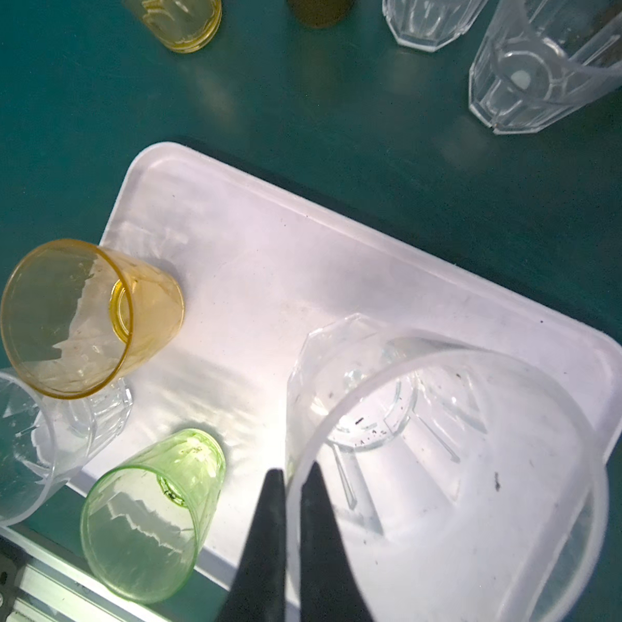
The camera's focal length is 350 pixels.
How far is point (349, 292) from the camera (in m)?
0.258
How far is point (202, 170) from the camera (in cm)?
27.4
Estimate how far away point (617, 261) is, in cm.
23.3
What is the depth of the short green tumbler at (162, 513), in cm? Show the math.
Actual size ≈ 7.2 cm
Opposite edges: (91, 489), (207, 529)
Apparent size = √((207 - 91)² + (529 - 489)²) = 123 px
Distance from the camera = focal length · actual size / apparent size = 350 · 7.2 / 123 = 20.5 cm
